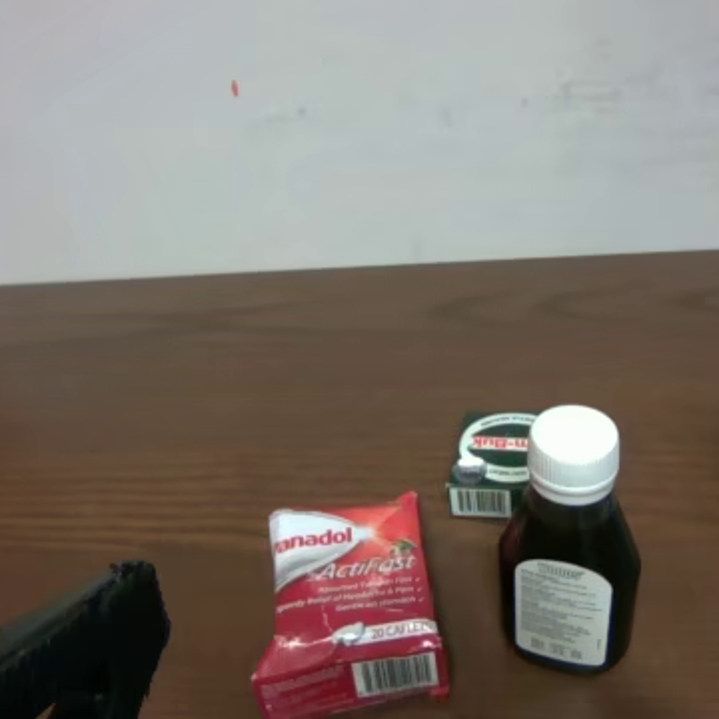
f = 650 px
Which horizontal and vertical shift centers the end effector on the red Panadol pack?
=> The alignment correction needed for the red Panadol pack in the gripper's own frame is 36 millimeters left and 129 millimeters down.
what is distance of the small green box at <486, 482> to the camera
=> The distance between the lens and the small green box at <486, 482> is 324 millimeters.
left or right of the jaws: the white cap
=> The side of the gripper that the white cap is on is the right.
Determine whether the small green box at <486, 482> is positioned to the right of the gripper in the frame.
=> Yes.
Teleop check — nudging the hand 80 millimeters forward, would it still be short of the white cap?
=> Yes.
